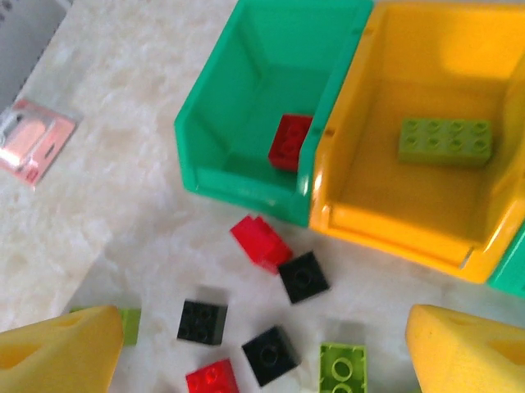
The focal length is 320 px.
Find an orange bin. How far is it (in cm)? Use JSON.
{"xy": [385, 216], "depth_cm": 21.9}
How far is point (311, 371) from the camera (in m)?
0.242
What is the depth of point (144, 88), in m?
0.402
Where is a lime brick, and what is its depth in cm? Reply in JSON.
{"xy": [445, 142], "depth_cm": 24.9}
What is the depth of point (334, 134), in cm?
21.4
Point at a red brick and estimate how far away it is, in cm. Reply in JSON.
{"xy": [289, 142], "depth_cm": 28.6}
